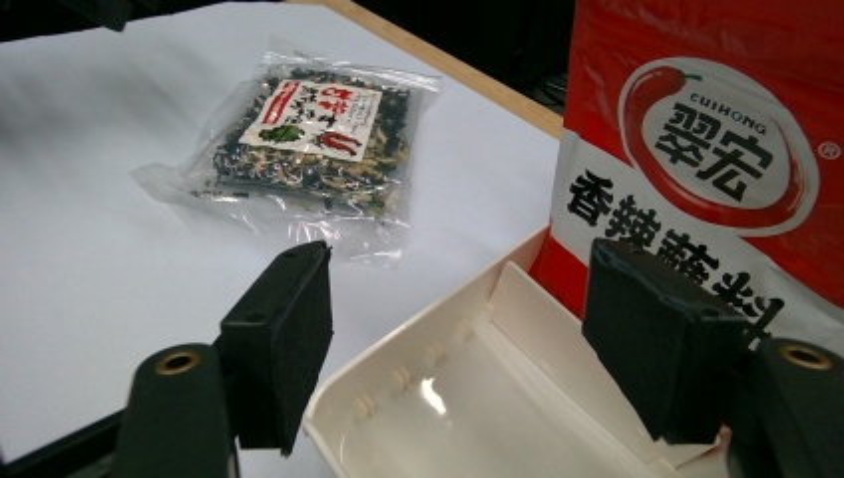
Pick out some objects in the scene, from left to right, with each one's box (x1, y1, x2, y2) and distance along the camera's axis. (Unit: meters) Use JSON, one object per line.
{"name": "clear plastic snack package", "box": [131, 52, 440, 267], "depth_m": 0.349}
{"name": "white plastic tray", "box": [305, 231, 727, 478], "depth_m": 0.258}
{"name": "red seasoning packet", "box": [531, 0, 844, 353], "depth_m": 0.163}

